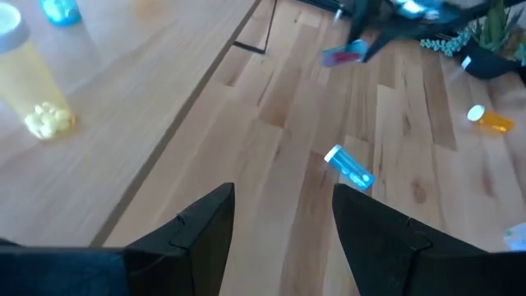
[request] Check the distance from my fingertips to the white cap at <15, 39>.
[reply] 123 mm
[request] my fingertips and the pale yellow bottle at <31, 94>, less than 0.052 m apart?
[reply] No
